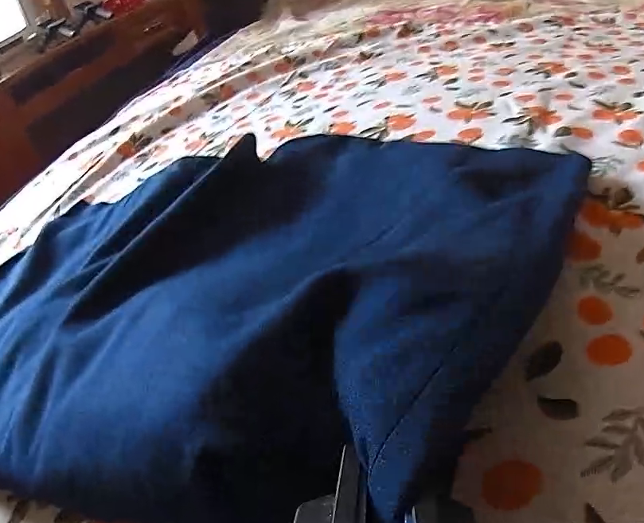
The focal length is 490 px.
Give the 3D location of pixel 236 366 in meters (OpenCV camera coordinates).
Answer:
(-0.033, 0.039, 0.180)

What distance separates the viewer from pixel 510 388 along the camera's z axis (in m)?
0.19

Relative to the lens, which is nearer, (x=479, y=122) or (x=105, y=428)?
(x=105, y=428)

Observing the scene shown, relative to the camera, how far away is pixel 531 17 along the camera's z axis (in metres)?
0.73

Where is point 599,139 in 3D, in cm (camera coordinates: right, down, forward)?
(22.4, -10.9, 35.2)

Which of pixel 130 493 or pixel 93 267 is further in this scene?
pixel 93 267

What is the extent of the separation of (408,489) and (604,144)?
35.5 centimetres

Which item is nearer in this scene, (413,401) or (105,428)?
(413,401)

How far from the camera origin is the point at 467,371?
0.14 metres

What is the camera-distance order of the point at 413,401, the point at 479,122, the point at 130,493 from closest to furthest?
the point at 413,401
the point at 130,493
the point at 479,122

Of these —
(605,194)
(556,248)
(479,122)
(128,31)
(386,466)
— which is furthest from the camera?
(128,31)

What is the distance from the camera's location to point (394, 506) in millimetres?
98

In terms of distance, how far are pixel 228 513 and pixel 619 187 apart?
0.31 metres

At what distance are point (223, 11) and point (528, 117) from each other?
49.09 inches

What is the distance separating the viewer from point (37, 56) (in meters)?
1.48

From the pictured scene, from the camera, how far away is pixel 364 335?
0.561 ft

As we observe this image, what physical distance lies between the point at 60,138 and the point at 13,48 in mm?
549

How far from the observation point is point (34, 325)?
274 millimetres

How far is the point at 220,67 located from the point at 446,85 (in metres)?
0.65

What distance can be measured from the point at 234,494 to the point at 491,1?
104.3 cm

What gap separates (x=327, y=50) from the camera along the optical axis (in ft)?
2.56

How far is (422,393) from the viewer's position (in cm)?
13.6

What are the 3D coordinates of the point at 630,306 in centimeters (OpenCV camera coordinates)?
(15.2, 1.8, 20.8)
